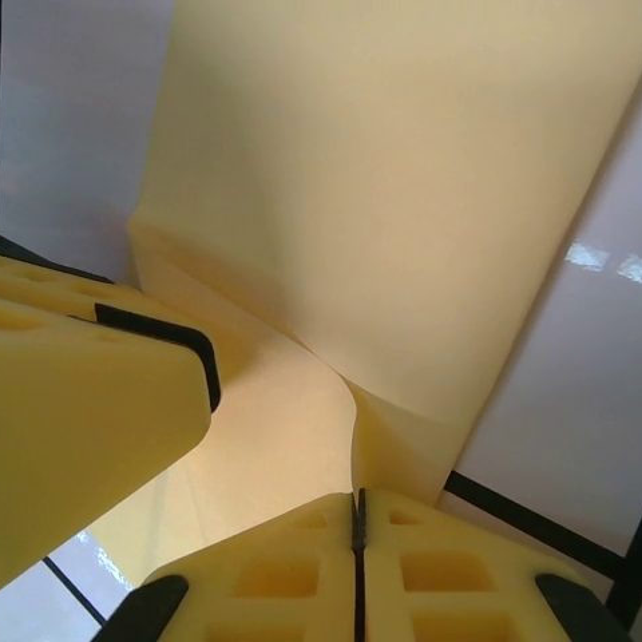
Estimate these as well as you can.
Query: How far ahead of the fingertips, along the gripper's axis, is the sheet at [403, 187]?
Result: 0.019 metres
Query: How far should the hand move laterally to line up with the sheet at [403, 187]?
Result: 0.007 metres to the right
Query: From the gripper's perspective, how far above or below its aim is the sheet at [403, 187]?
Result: 0.054 metres up
